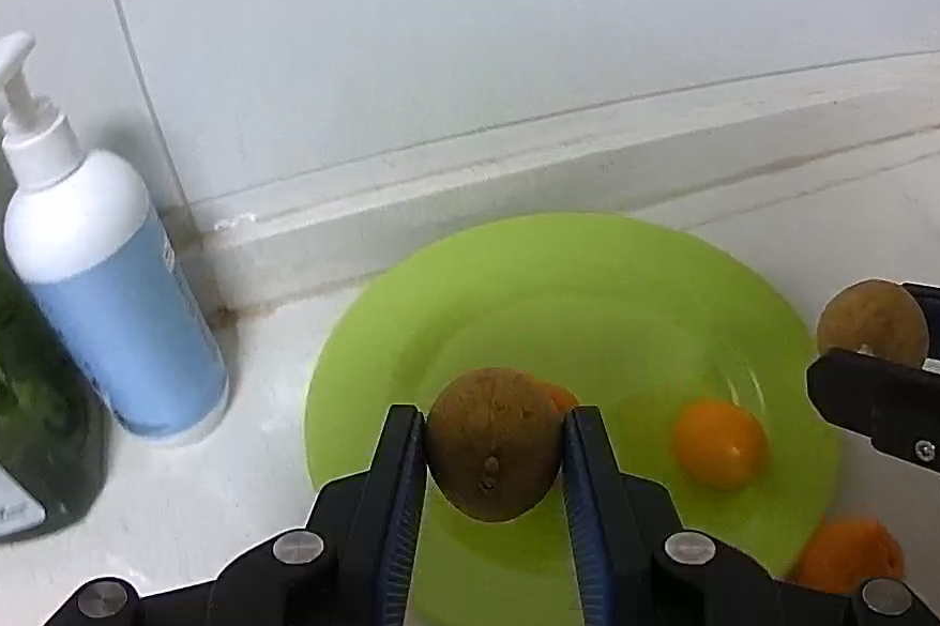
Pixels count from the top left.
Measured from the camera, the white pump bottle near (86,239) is 19.0 centimetres away.
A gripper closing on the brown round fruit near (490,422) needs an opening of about 2.3 centimetres.
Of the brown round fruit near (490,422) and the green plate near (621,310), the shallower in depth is the brown round fruit.
